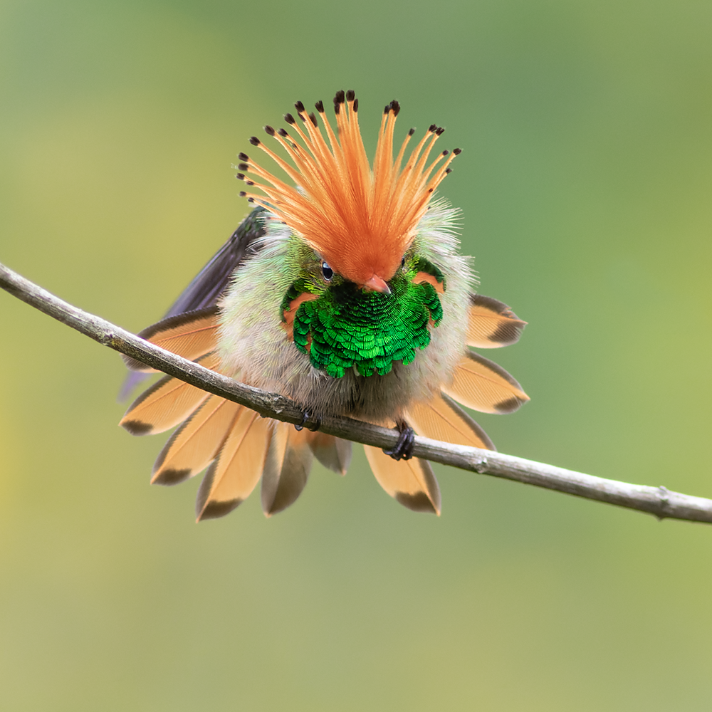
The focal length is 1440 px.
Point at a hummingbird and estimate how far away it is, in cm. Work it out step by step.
Position in the image: (329, 322)
Opposite edges: (216, 517), (431, 126)
Span in pixels = sqrt((431 - 216)**2 + (517 - 126)**2) = 446 px
Physical span ~ 5.5 cm
Depth = focal length * physical span / span in pixels = 1440 * 5.5 / 446 = 17.8 cm
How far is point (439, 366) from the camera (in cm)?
18.0
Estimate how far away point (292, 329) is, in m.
0.17
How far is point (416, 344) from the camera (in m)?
0.17
